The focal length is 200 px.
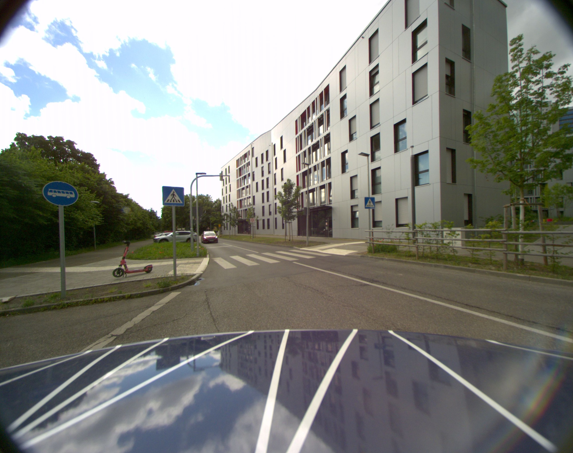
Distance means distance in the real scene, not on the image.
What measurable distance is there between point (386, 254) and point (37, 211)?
17.8 m

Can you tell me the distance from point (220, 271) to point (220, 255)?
558cm

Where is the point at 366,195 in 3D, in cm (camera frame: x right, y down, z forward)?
(704, -275, 1773)

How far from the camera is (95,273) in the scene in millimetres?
8335

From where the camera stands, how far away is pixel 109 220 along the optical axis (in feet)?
67.3

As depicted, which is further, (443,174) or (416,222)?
(416,222)

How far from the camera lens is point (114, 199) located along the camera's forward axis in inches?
848

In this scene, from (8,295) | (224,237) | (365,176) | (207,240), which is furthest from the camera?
(224,237)

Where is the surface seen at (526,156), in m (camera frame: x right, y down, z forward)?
(6.99, -2.03, 5.85)

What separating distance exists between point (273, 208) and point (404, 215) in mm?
27712

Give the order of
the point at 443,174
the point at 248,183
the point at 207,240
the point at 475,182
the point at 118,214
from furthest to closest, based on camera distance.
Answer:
1. the point at 248,183
2. the point at 207,240
3. the point at 118,214
4. the point at 475,182
5. the point at 443,174

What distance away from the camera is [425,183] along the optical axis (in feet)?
44.9

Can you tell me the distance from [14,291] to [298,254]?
10746 mm

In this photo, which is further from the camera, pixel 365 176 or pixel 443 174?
pixel 365 176

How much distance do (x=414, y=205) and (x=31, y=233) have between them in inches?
927

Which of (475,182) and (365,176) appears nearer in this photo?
(475,182)

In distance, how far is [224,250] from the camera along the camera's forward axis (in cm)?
1700

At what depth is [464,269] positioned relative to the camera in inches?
253

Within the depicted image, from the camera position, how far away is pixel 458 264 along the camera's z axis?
6833 millimetres

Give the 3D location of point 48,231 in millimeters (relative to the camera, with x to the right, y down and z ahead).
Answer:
(-14883, 331, 12647)

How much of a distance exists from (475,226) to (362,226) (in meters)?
7.59

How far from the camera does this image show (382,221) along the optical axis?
16185 mm

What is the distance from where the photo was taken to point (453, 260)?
298 inches
